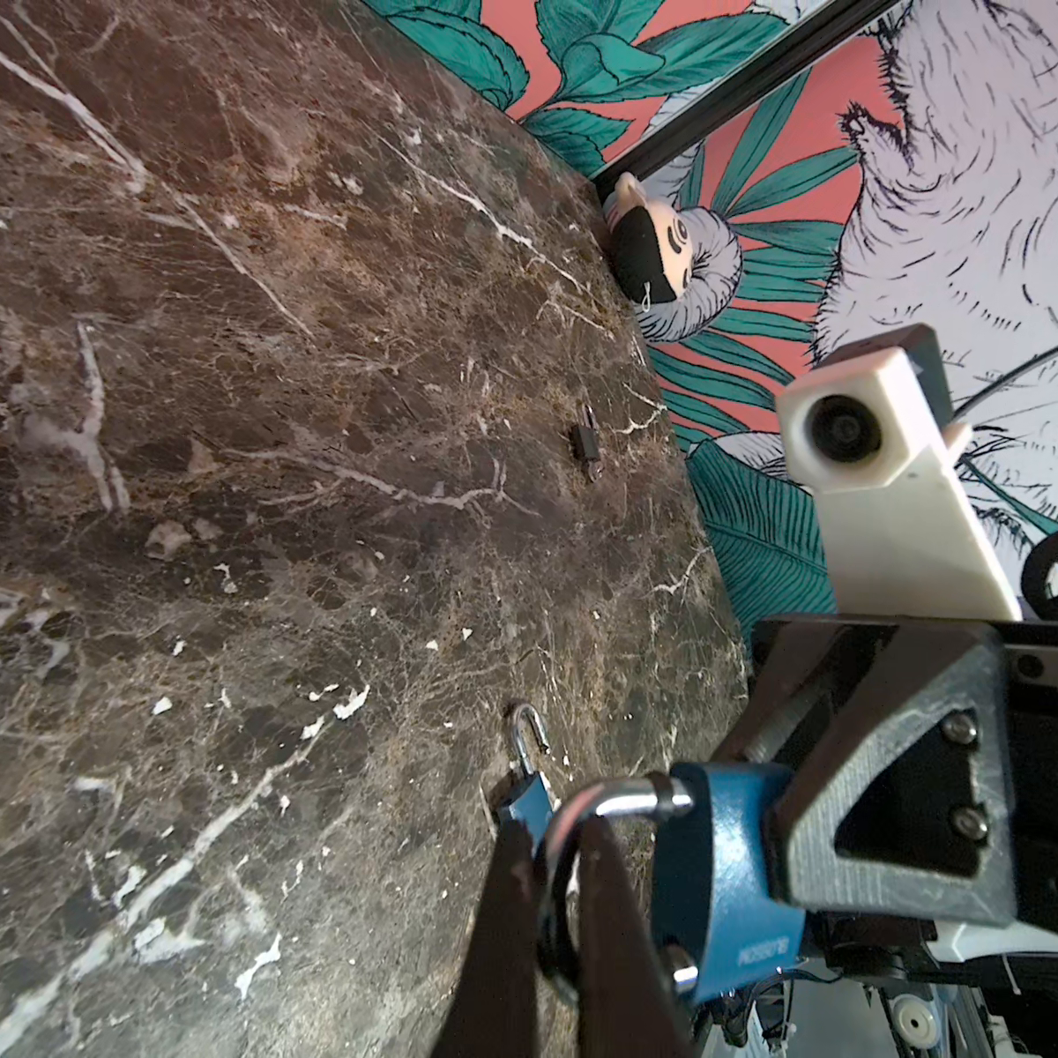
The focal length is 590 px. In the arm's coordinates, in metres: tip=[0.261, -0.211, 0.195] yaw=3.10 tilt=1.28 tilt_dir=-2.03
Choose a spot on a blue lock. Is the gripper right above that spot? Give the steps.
Blue lock: at (737, 931)
Going straight down, the gripper lands at: (89, 905)
Offset right in the picture ≈ 0.040 m
Offset up in the picture ≈ -0.009 m
Picture right, in the arm's axes = (cos(yaw), sin(yaw)) = (cos(3.10), sin(3.10)) = (-0.999, 0.042)
Picture up, in the arm's axes = (-sin(yaw), cos(yaw)) = (-0.042, -0.999)
Move = offset right × picture right + offset up × picture up = 0.040 × (-0.999, 0.042) + (-0.009) × (-0.042, -0.999) = (-0.040, 0.011) m
Goal = tip + move = (0.261, -0.211) + (-0.040, 0.011) = (0.221, -0.200) m
Length of the move = √((-0.040)² + 0.011²) = 0.041 m
Lined up (within 0.02 m)? 0.041 ≥ 0.02, so no
